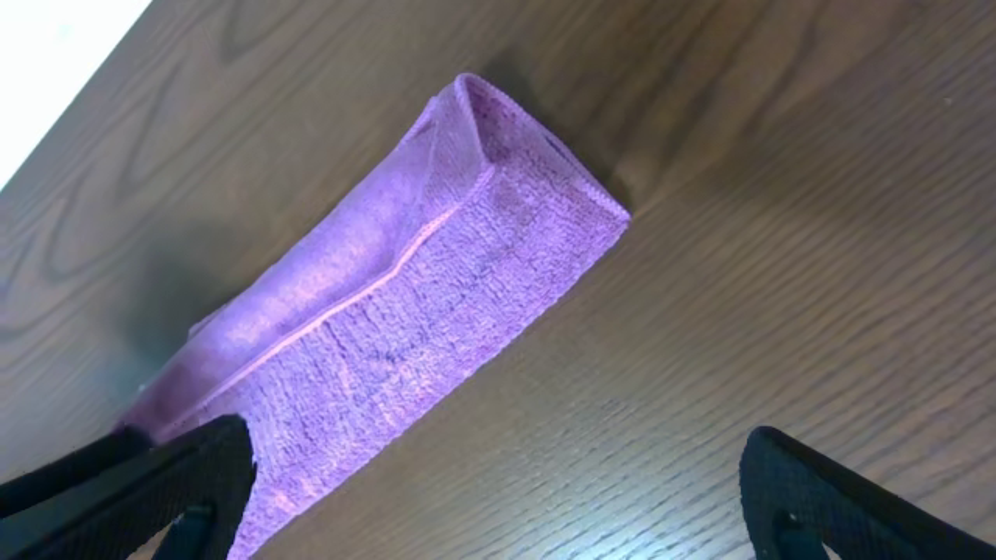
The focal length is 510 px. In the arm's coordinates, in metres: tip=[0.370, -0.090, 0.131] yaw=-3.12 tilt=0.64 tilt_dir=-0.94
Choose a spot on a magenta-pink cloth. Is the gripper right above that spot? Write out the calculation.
Magenta-pink cloth: at (478, 220)
Where the gripper would land: (618, 381)
Error right in the image: about -0.060 m
Error up in the image: about 0.072 m
Image right, in the arm's axes = (cos(yaw), sin(yaw)) = (cos(-3.12), sin(-3.12)) = (-1.000, -0.022)
Image up, in the arm's axes = (-sin(yaw), cos(yaw)) = (0.022, -1.000)
Move = error right * image right + error up * image up = -0.060 * (-1.000, -0.022) + 0.072 * (0.022, -1.000) = (0.062, -0.071) m
New position = tip + move = (0.370, -0.090) + (0.062, -0.071) = (0.432, -0.161) m
Distance to move = sqrt(0.062^2 + (-0.071)^2) = 0.094 m
Lined up (within 0.02 m)? 0.094 >= 0.02, so no
